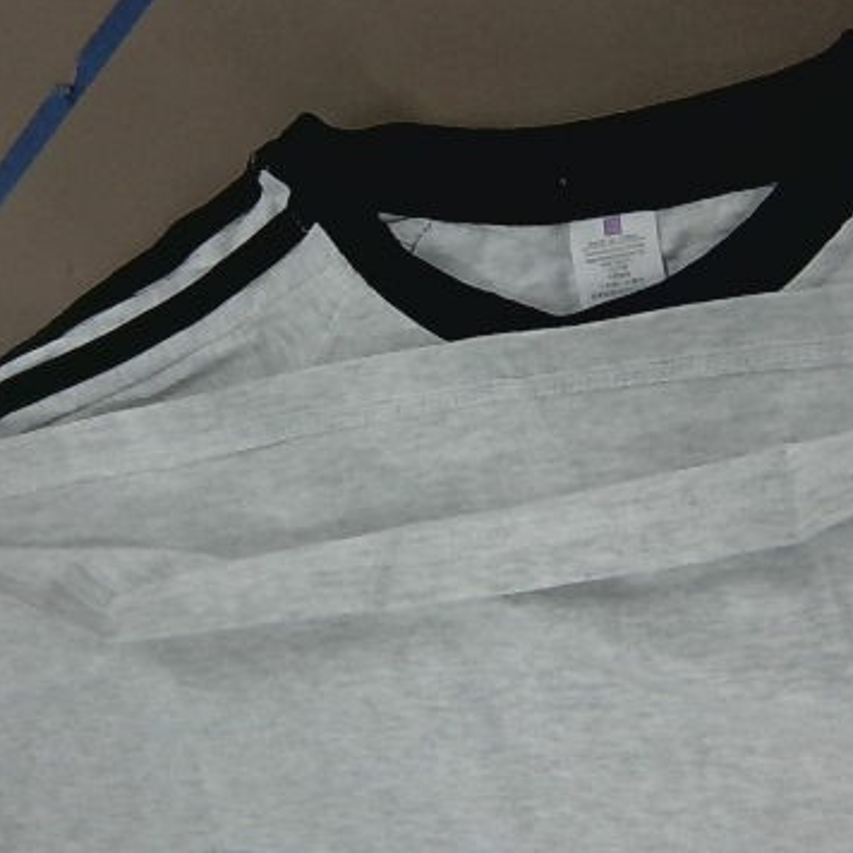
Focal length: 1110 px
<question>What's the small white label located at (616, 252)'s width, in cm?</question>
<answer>The estimated width of the small white label located at (616, 252) is 2.6 cm.</answer>
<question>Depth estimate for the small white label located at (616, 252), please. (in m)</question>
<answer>The distance between the lens and the small white label located at (616, 252) is 0.321 m.</answer>
